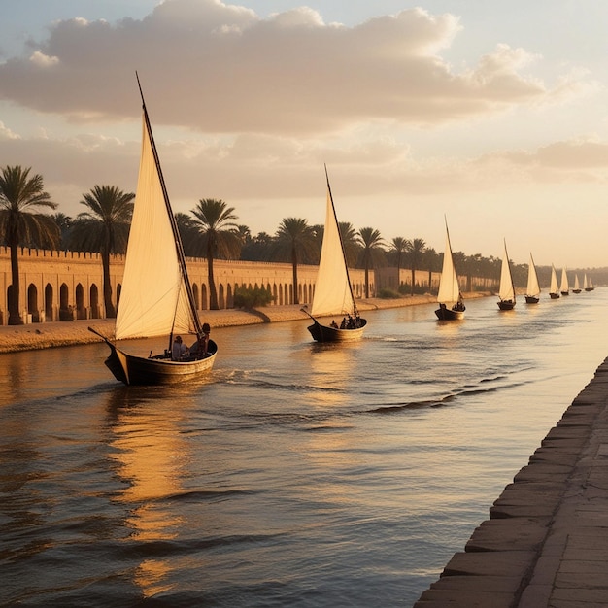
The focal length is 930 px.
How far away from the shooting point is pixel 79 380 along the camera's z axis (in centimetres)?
2747

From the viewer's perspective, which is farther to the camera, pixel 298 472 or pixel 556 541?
pixel 298 472

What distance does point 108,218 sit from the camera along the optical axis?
53.2m

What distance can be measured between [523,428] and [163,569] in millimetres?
10322

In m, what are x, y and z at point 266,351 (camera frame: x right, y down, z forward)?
(-1.61, 2.02, 39.78)

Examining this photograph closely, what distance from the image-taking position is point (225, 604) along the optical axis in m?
7.50

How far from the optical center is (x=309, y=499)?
11398mm

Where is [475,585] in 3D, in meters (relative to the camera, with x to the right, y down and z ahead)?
(1.14, 1.87, 6.15)

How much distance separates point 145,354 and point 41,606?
3089cm

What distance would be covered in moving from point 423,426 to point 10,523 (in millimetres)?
9348

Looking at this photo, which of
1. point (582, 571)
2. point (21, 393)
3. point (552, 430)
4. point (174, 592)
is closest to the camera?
point (582, 571)

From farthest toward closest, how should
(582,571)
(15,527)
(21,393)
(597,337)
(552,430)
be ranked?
(597,337) → (21,393) → (552,430) → (15,527) → (582,571)

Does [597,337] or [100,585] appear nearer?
[100,585]

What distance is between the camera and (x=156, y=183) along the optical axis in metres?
26.5

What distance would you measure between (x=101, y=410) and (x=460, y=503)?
1173 centimetres

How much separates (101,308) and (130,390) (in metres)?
38.4

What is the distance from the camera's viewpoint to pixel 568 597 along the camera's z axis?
5.57 meters

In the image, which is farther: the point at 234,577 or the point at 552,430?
the point at 552,430

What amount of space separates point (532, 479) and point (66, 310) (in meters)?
45.3

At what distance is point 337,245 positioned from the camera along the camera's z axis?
46875mm

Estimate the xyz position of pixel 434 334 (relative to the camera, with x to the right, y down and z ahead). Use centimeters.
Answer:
(753, 176, 5341)

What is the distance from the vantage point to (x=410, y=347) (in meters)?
42.9

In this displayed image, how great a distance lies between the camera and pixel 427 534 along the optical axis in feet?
31.4
